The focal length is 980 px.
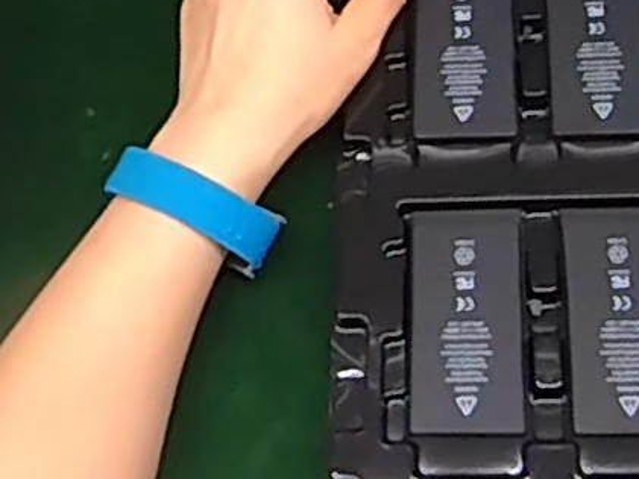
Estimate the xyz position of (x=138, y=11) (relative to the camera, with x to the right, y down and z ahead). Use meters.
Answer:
(-0.082, -0.106, 0.455)

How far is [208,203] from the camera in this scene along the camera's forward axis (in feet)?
1.19

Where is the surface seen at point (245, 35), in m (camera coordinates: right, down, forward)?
(-0.028, -0.079, 0.378)

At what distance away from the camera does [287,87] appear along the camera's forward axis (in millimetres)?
380

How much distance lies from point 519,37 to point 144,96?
0.549 ft

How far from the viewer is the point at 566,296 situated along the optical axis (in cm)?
37.0

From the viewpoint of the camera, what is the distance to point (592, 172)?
38.8cm

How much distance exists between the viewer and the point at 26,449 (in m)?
0.34

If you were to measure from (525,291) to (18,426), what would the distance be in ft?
0.61

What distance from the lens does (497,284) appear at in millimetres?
376

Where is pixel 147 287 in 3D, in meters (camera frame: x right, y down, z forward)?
(-0.060, 0.016, 0.358)

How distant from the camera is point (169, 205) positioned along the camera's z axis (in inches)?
14.31

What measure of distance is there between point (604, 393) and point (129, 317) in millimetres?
174

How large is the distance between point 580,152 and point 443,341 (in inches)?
3.83

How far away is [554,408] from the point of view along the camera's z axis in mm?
359

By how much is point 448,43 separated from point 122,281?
0.17 meters

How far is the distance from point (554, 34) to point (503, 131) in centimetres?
4.9

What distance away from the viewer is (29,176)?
0.43 metres
